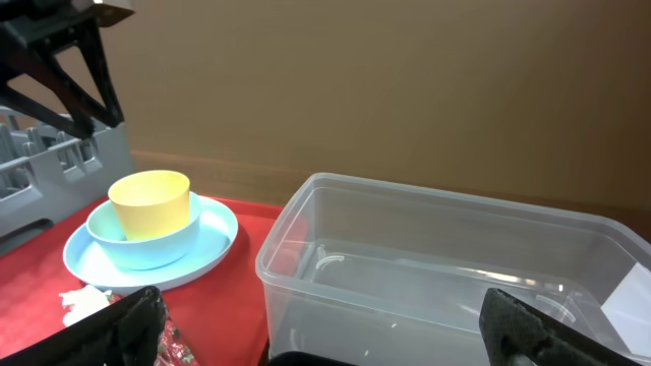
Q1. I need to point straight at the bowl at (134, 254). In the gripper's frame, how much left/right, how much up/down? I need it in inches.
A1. 7.4 inches left, then 5.1 inches down

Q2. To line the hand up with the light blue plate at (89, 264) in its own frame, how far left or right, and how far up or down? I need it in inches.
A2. 9.9 inches left, then 6.1 inches down

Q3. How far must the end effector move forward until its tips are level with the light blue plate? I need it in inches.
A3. about 8.1 inches

